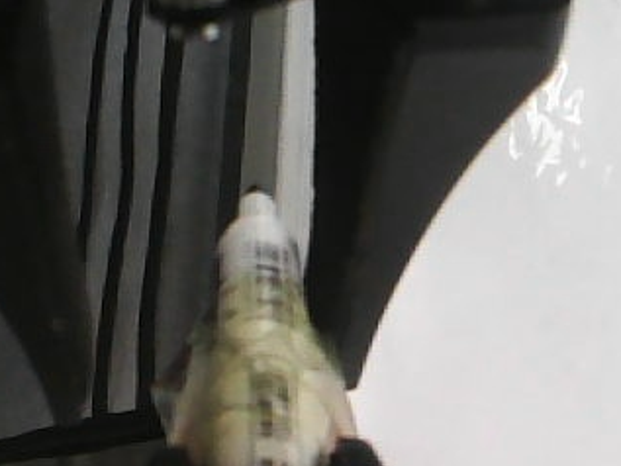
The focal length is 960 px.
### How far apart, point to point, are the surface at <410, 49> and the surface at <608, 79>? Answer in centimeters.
25.0 cm

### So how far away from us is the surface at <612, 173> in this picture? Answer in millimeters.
325 mm

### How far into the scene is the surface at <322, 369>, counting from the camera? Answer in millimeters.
129 mm

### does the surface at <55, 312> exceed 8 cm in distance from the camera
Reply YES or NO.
YES

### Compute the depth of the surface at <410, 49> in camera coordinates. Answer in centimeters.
10.7 cm

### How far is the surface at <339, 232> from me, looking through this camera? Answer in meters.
0.134 m

